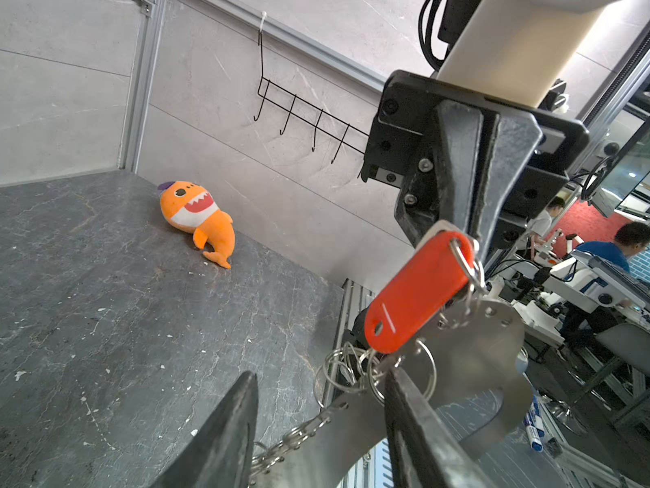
Report the depth value at point (x=374, y=47). [centimetres] 60.9 centimetres.
From this vantage point, how far off is the red tag at (x=418, y=291)? [centimetres] 9.5 centimetres.
How far away does point (x=218, y=67) sit from the point where this was shot? [centimetres] 68.3 centimetres.
At what distance from the camera does point (x=465, y=295) appear? [centimetres] 9.4 centimetres.
What's the range from the camera to point (x=437, y=264)? [centimetres] 9.3 centimetres.
Would you say point (x=401, y=135) or point (x=134, y=291) is farther from the camera? Point (x=134, y=291).
Depth reading at point (x=46, y=206)? [centimetres] 51.8 centimetres.
